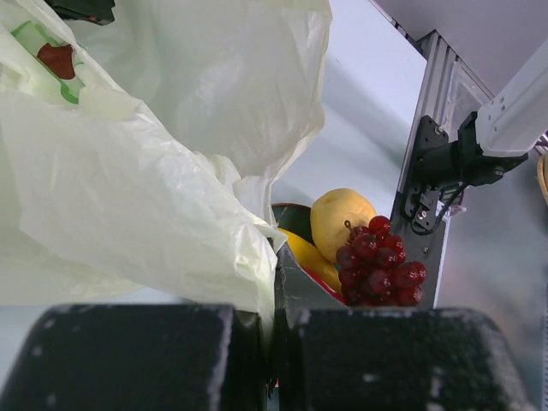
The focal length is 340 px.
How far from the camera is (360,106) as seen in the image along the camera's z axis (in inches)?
19.93

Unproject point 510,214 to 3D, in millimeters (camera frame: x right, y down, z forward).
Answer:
(480, 13, 680)

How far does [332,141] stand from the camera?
463 millimetres

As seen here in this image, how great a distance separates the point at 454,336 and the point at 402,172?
0.531 meters

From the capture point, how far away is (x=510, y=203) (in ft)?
2.258

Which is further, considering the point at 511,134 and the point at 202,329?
the point at 511,134

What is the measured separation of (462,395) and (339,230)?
0.300 meters

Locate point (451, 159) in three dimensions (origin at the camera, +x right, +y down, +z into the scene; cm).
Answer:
(25.3, -7.0, 48.1)

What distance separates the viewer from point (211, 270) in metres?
0.068

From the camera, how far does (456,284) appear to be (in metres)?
0.544

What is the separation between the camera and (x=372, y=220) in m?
0.315

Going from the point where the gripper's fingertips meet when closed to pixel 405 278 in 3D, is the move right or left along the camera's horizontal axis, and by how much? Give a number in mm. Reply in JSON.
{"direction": "right", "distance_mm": 108}

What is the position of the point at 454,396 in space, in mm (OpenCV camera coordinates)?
(16, 17, 29)

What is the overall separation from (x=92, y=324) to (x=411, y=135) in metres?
0.593

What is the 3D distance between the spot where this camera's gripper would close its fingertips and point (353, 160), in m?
0.356

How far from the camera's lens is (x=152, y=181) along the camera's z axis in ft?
0.238

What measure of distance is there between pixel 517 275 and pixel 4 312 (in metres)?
0.790

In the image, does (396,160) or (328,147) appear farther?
(396,160)

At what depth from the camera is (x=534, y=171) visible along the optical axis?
77.3 cm

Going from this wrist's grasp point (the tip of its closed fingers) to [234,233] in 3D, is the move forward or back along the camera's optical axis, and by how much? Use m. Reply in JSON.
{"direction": "back", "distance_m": 0.083}

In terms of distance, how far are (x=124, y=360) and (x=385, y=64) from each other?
61.8 centimetres

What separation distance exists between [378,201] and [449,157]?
4.76 inches

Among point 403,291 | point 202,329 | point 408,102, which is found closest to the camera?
point 202,329

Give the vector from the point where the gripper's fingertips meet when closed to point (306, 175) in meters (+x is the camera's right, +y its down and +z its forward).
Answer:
(0.039, -0.059, 0.279)

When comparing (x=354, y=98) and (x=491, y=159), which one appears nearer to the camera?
(x=491, y=159)

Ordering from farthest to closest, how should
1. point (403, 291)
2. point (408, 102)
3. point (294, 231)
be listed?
1. point (408, 102)
2. point (294, 231)
3. point (403, 291)

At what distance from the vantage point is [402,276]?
278 millimetres
